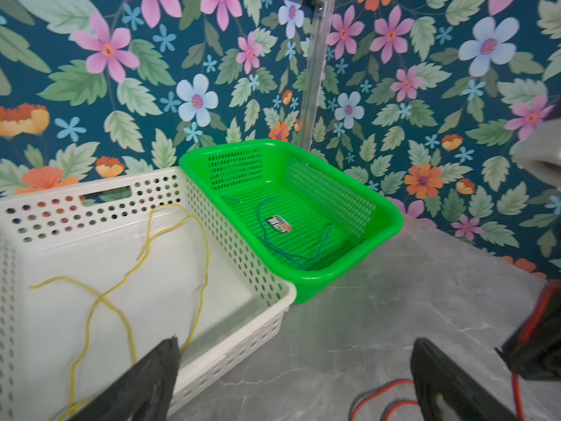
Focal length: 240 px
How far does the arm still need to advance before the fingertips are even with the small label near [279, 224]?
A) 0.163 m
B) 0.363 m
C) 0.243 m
B
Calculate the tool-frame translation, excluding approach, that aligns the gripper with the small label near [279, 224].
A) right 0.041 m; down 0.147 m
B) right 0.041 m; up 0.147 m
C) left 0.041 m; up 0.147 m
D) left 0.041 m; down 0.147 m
D
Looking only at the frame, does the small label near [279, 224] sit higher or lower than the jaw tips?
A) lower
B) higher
B
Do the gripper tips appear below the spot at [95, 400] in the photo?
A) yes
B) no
B
